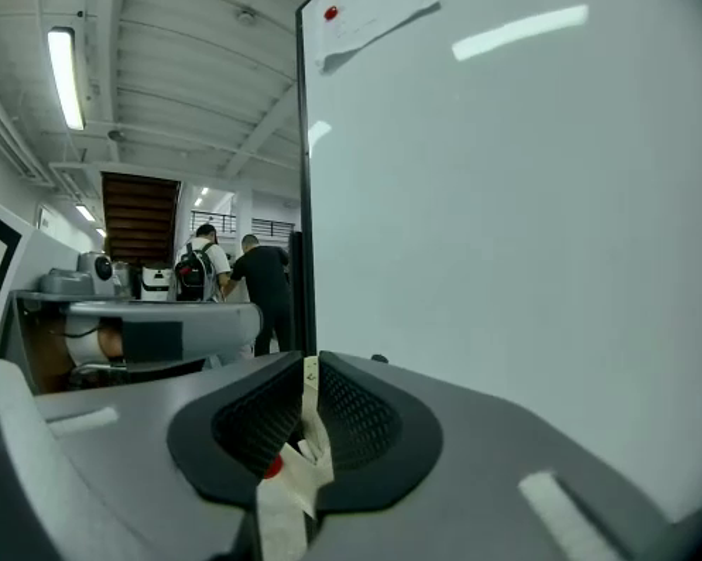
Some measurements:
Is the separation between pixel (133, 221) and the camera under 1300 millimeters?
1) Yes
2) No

2) No

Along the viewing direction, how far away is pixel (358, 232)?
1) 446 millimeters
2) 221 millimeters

2) 221 millimeters

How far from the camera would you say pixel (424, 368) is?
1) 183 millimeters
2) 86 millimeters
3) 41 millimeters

1) 183 millimeters

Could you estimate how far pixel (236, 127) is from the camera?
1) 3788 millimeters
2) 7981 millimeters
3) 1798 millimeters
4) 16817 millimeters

3) 1798 millimeters

